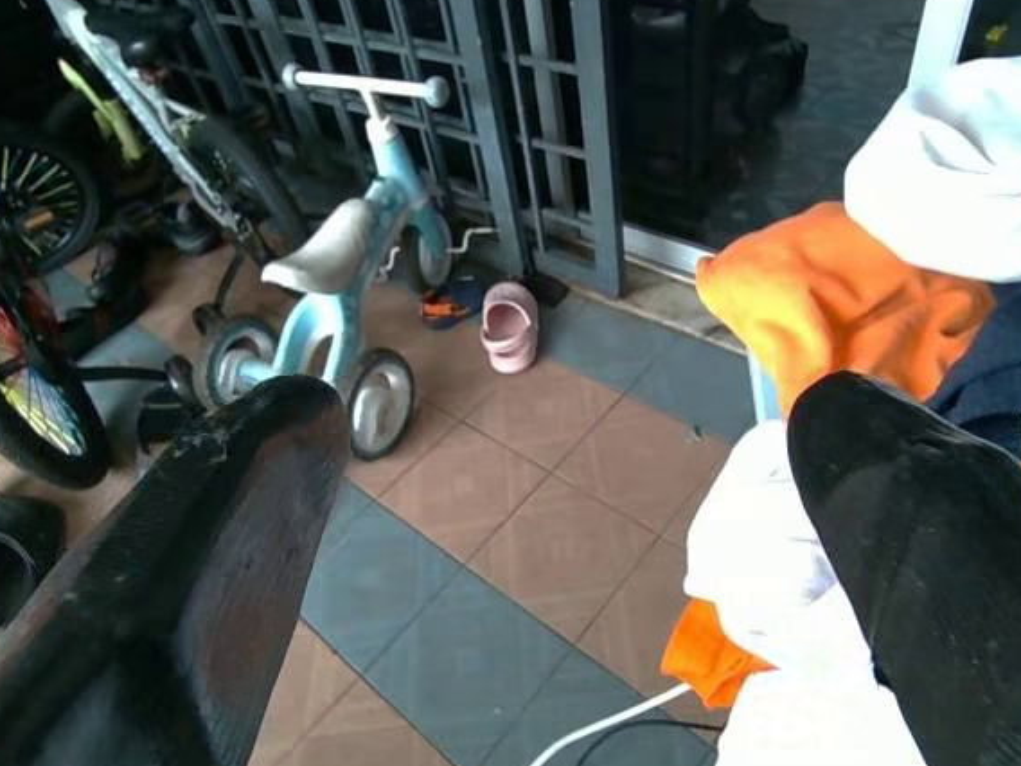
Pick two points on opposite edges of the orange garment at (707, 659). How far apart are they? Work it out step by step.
Real size ≈ 3.4 cm
Opposite edges: (677, 627), (737, 691)
Size in the image = √((737 − 677)² + (691 − 627)²) = 88 px
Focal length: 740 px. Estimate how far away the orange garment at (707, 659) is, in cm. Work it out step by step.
Distance from the camera = focal length × real size / size in the image = 740 × 3.4 / 88 = 28.6 cm
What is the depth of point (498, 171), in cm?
125.7
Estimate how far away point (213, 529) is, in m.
0.06
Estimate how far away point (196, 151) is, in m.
1.37
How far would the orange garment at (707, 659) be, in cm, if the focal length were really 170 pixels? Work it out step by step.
Distance from the camera = focal length × real size / size in the image = 170 × 3.4 / 88 = 6.6 cm
